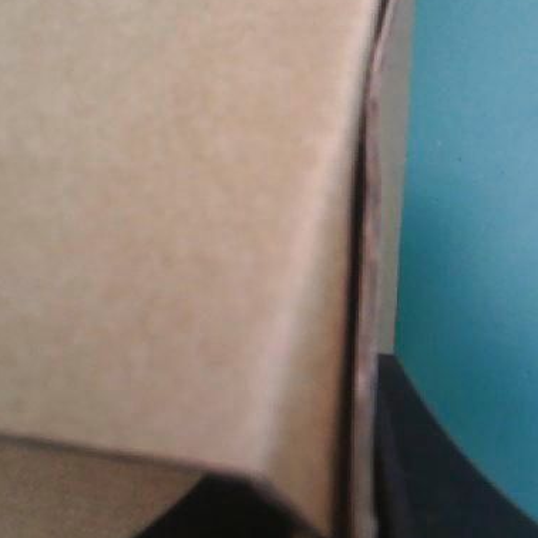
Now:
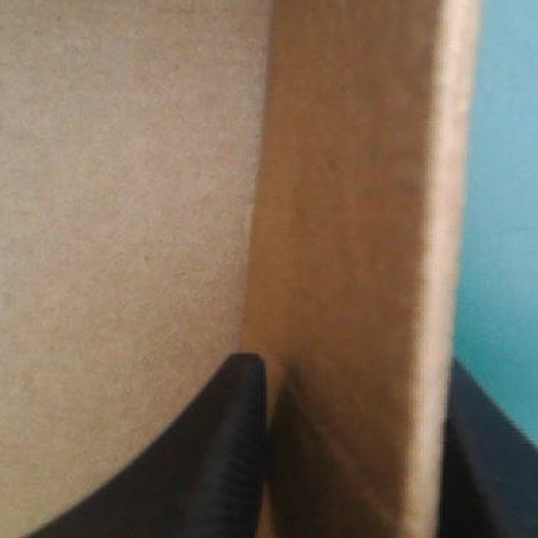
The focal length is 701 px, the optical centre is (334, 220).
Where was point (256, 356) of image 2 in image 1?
moved
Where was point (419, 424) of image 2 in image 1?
moved
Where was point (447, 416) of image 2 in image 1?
on the gripper
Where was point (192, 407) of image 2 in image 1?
on the gripper
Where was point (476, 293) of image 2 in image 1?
out of view
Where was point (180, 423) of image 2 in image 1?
on the gripper
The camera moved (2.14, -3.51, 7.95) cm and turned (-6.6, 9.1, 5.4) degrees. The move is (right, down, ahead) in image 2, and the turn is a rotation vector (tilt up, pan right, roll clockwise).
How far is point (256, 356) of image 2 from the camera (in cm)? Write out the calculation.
Match in image 1: it moved, so can't triangulate
Depth: about 11.5 cm
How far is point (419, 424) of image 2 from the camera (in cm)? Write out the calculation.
Match in image 1: it moved, so can't triangulate
Depth: about 8.1 cm
